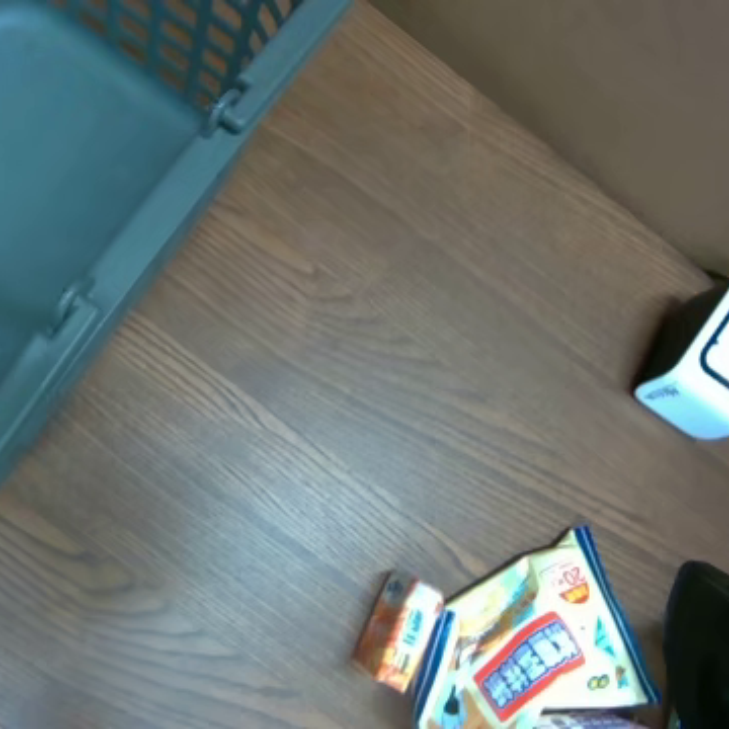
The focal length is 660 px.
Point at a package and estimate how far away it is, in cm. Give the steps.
Position in the image: (408, 608)
Edge pixels: (377, 679), (419, 582)
Size in the image = √((419 - 377)² + (679 - 582)²) = 106 px
Real size ≈ 7.2 cm
Depth = focal length · real size / size in the image = 660 · 7.2 / 106 = 44.8 cm
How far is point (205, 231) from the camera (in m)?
0.54
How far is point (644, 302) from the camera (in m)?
0.63
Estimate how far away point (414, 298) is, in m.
0.57
